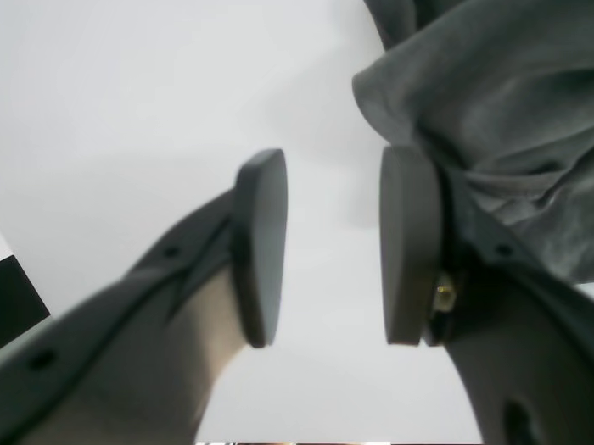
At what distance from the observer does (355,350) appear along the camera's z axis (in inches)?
9.64

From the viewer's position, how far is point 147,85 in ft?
0.768

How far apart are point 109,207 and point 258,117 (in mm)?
122

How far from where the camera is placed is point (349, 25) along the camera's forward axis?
178mm

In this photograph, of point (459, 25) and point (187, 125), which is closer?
point (459, 25)

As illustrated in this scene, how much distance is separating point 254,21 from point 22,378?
0.170 metres

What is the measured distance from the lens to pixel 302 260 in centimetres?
23.6

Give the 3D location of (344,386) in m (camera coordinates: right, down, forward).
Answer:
(0.027, 0.091, 0.259)

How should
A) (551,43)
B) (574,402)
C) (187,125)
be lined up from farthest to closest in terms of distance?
(187,125) → (551,43) → (574,402)

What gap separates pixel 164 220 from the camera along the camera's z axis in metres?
0.268

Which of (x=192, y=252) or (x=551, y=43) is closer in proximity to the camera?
(x=192, y=252)

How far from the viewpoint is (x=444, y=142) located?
15.2cm

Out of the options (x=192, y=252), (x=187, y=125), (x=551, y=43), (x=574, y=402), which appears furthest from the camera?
(x=187, y=125)

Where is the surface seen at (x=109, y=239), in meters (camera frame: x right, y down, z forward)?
(-0.112, 0.010, 0.294)

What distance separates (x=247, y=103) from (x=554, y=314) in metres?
0.174

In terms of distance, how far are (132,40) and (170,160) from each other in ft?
0.198

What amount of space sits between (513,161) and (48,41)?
9.40 inches

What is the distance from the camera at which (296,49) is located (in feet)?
0.628

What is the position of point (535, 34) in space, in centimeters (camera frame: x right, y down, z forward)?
(7.0, -5.5, 12.6)

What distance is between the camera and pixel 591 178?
0.154 meters

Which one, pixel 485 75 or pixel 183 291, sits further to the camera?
pixel 485 75

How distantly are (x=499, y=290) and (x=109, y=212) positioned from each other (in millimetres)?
254

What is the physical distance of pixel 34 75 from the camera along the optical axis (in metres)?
0.266
